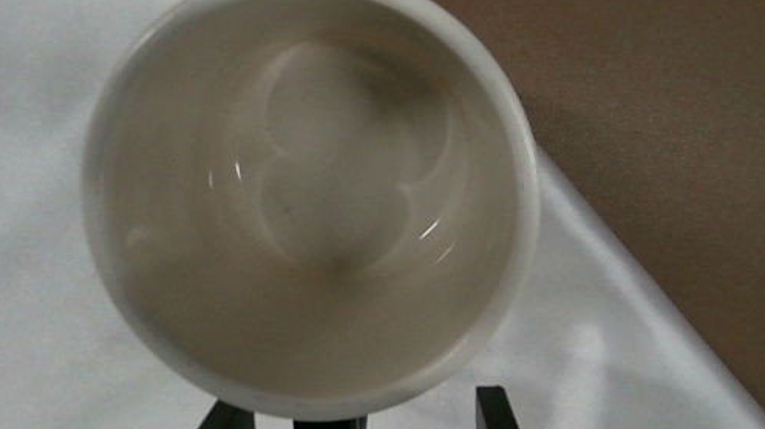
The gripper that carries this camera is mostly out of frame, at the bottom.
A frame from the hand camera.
how far ahead of the gripper tips is the mug at [309, 182] along its axis
No need to be exact. Use a full sentence. -> The gripper's remaining advance to be level with the mug at [309, 182] is 45mm.
Relative to the gripper's current aim, how far over and up or down is the mug at [309, 182]? No need to be exact. Use a full sentence. -> The planar move that aligns the end effector with the mug at [309, 182] is 20mm to the left and 59mm up.
